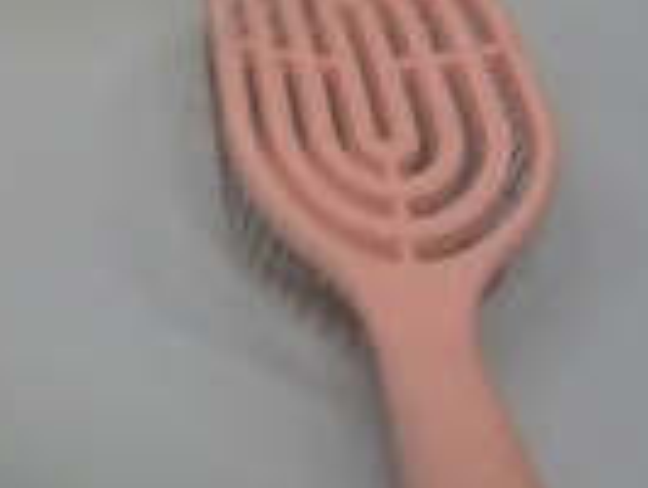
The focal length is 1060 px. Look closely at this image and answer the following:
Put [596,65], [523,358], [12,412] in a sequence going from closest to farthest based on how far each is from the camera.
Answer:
[12,412] < [523,358] < [596,65]

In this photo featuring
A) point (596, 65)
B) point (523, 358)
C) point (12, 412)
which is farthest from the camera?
point (596, 65)

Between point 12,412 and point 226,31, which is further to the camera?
point 226,31

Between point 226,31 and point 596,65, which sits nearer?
point 226,31

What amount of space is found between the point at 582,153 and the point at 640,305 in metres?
0.05

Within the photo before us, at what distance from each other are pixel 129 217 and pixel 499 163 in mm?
85

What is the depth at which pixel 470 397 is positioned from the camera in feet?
0.65

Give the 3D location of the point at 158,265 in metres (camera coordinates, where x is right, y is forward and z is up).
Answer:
(-0.038, 0.240, -0.005)

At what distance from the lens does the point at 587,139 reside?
0.961 feet

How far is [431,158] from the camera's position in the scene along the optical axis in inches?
9.52

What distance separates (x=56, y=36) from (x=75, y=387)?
11.8 cm

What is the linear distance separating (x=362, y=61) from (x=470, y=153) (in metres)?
0.04

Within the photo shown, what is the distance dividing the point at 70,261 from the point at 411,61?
92mm

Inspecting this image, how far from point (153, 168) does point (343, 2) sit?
0.06 meters

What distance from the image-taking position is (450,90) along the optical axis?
254 mm

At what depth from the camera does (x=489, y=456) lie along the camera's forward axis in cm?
18.8

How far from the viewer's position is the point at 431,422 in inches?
7.65

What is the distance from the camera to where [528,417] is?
9.01 inches

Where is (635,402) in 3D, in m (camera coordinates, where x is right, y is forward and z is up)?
(0.063, 0.236, -0.033)

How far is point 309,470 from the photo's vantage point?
212mm

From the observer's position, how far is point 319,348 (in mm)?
231

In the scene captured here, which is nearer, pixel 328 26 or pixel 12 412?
pixel 12 412

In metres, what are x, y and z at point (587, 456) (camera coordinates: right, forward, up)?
(0.051, 0.225, -0.042)
